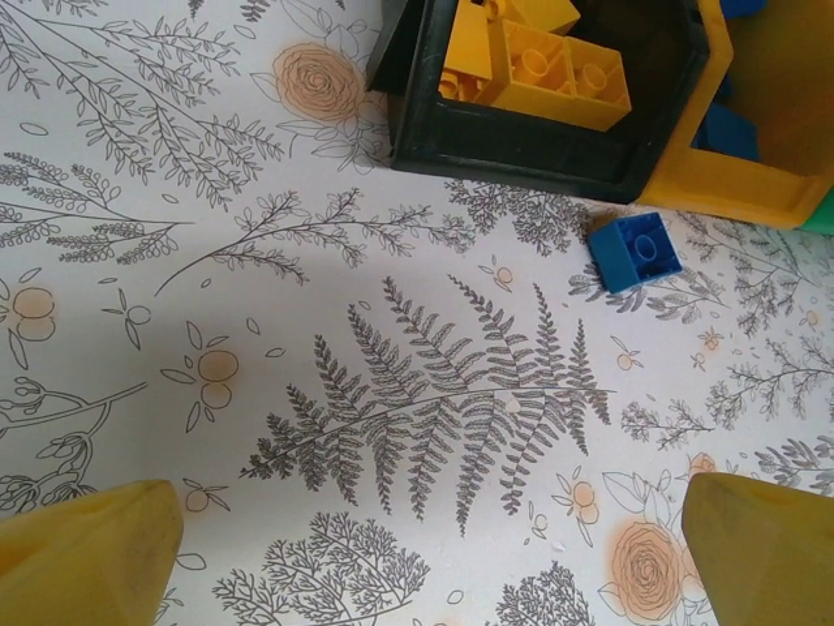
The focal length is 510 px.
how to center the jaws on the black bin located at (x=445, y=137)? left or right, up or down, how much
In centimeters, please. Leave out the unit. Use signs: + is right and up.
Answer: [+0.6, +4.9]
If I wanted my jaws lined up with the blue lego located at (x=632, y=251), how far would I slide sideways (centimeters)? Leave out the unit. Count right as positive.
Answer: +9.7
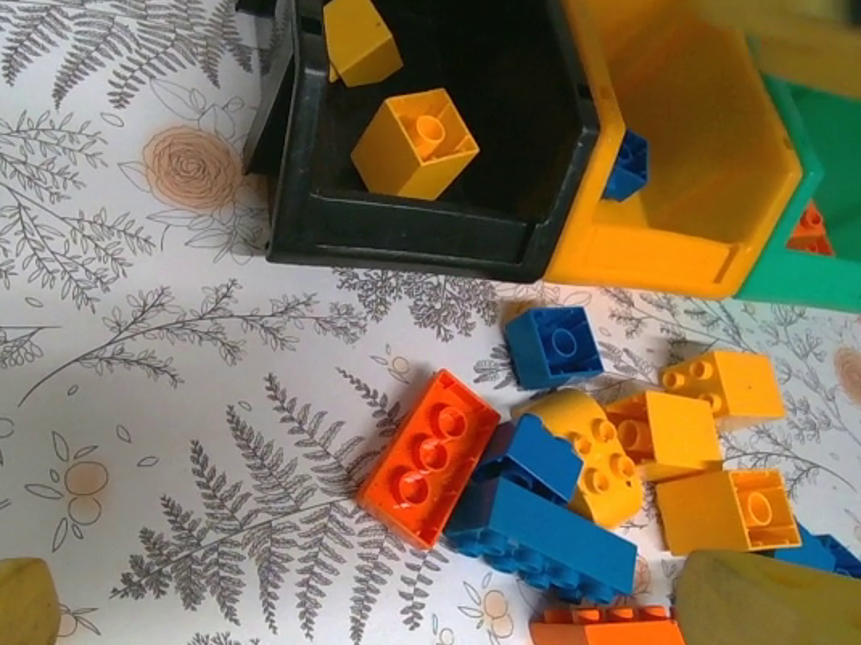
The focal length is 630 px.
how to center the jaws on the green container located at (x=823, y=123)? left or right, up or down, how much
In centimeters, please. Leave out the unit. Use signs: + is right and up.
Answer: [+28.4, +3.3]
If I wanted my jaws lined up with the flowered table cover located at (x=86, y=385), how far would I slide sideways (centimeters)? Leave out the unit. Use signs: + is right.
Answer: -9.2
